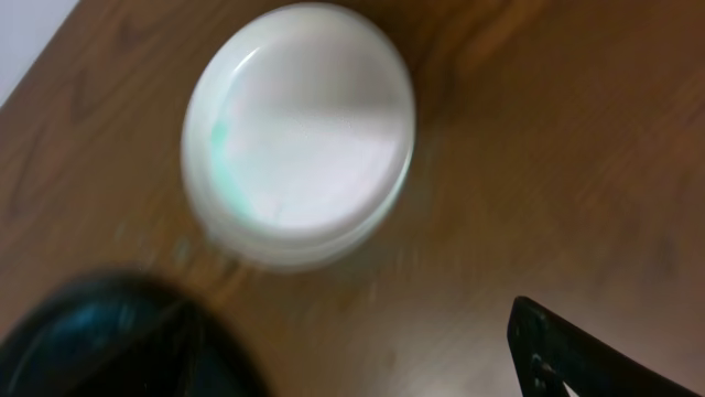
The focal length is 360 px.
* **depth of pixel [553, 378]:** 0.084 m
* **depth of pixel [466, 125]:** 0.255 m
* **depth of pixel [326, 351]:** 0.279 m
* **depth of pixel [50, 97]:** 0.387 m
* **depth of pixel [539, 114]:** 0.241 m
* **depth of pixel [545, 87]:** 0.241 m
